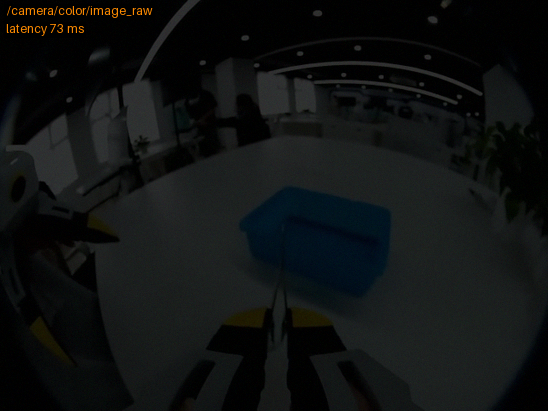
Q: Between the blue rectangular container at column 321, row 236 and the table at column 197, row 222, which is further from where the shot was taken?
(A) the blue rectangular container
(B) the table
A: (B) the table
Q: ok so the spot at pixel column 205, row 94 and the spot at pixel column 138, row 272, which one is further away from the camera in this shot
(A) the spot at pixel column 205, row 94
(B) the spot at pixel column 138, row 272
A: (A) the spot at pixel column 205, row 94
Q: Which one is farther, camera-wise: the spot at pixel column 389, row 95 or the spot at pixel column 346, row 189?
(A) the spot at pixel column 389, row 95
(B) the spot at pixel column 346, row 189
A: (A) the spot at pixel column 389, row 95
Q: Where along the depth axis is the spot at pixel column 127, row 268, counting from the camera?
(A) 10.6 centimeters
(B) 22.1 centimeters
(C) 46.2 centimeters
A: (B) 22.1 centimeters
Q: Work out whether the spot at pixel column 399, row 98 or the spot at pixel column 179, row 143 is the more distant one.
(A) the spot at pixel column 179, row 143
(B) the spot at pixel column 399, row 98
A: (B) the spot at pixel column 399, row 98
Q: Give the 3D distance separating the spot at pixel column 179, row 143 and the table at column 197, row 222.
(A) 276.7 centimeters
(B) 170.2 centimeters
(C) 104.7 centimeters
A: (B) 170.2 centimeters
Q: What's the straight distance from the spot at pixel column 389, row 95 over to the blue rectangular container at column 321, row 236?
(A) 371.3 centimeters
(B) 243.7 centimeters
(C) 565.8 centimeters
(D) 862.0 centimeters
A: (C) 565.8 centimeters
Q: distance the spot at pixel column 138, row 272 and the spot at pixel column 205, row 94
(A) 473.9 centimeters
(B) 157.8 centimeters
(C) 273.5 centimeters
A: (C) 273.5 centimeters
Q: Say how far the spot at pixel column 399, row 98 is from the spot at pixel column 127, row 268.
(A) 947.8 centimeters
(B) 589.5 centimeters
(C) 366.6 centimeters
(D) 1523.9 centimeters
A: (B) 589.5 centimeters
